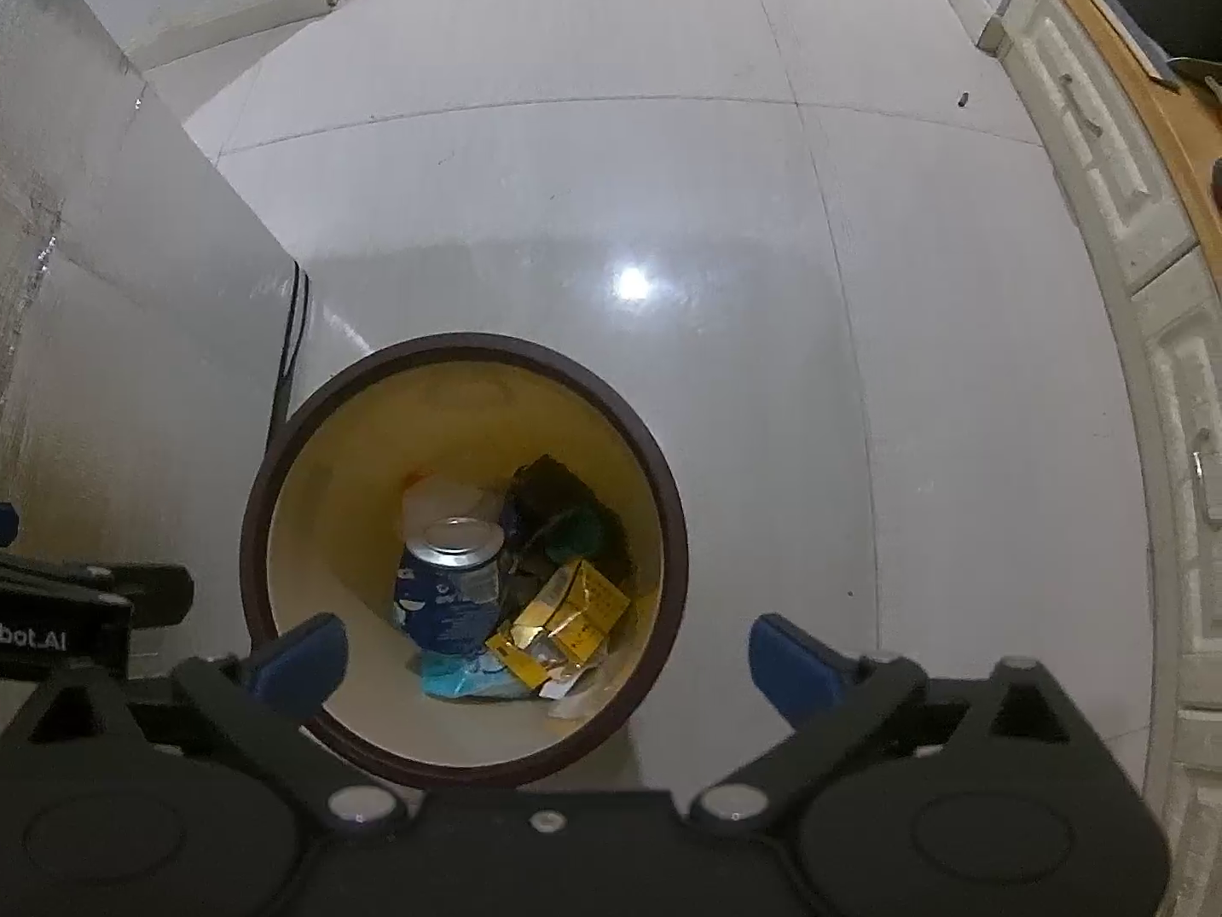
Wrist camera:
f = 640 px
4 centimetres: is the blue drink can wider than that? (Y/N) Y
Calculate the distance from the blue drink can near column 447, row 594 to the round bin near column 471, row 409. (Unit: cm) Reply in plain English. The distance is about 13.3 centimetres.
